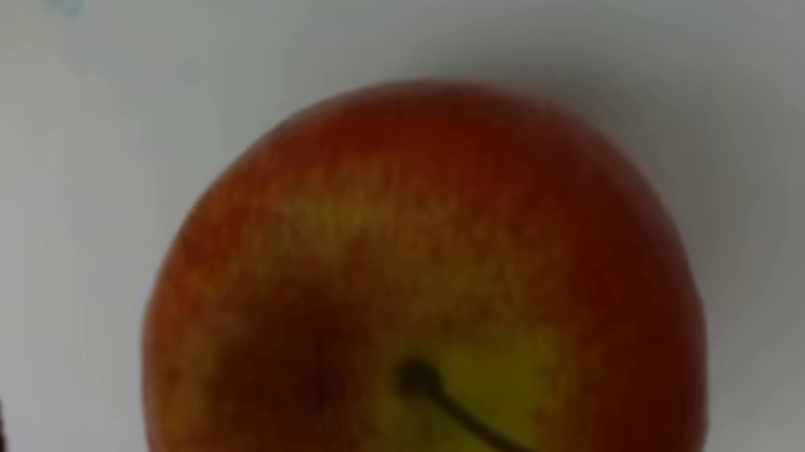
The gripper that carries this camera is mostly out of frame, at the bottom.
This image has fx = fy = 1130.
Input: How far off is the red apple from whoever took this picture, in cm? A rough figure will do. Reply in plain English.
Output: The camera sees the red apple at a depth of 14 cm.
